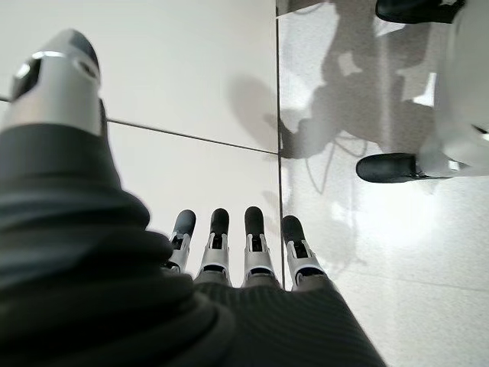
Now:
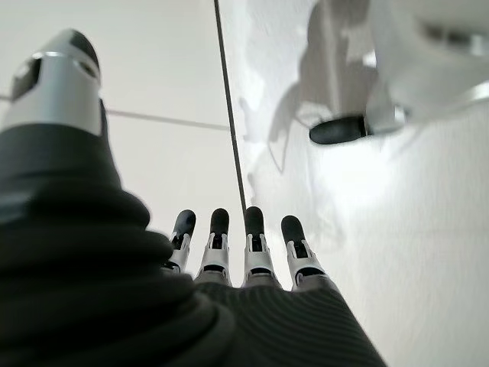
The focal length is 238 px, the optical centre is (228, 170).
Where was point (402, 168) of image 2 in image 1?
[452, 213]
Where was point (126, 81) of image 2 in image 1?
[203, 113]
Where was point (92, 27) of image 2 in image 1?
[187, 73]
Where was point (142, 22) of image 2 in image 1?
[220, 65]
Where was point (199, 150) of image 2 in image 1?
[248, 171]
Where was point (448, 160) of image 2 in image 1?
out of view
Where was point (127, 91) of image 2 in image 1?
[203, 121]
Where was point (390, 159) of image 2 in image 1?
[441, 202]
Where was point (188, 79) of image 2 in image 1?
[247, 109]
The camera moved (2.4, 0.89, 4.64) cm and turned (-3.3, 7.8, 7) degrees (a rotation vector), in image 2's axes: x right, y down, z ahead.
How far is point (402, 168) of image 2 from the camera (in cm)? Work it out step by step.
Same point in image 1: (452, 213)
Lens distortion: too large to triangulate
Depth by eye ≈ 49.4 cm
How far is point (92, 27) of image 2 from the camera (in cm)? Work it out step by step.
Same point in image 1: (187, 73)
Lens distortion: too large to triangulate
Depth by eye ≈ 23.4 cm
